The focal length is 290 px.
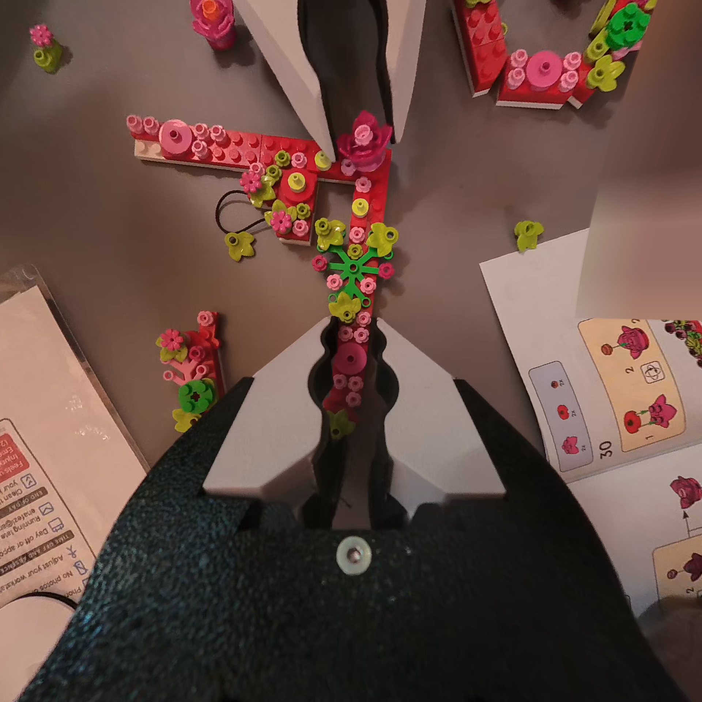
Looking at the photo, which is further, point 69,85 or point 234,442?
point 69,85

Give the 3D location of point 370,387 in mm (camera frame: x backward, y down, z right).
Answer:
(-156, 19, 10)

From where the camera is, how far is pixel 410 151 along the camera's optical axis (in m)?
0.153

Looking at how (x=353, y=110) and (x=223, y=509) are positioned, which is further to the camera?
(x=353, y=110)

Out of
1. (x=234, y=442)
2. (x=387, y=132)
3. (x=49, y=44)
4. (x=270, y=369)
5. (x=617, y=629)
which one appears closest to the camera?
(x=617, y=629)

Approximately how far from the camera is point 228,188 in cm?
15.3

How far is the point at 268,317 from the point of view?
15.5 centimetres

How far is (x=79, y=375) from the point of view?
0.152 meters

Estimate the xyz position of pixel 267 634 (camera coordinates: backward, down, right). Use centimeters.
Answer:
(-4.1, 4.0, -1.2)

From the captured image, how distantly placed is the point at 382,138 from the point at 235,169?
7.7 cm

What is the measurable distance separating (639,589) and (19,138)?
0.396 m

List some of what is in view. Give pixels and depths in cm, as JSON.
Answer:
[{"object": "pink disc", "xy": [349, 359], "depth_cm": 14.8}, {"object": "open instruction booklet", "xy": [607, 399], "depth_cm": 14.8}, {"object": "laminated sheet", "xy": [45, 418], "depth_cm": 15.2}, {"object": "rose", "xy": [363, 141], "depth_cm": 12.4}]

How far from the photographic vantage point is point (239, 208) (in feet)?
0.504

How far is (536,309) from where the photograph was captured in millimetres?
154

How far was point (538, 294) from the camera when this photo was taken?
0.504 ft

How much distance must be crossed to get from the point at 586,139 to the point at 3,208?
11.99 inches

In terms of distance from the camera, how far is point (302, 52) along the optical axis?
103 mm

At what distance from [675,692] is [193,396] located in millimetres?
160
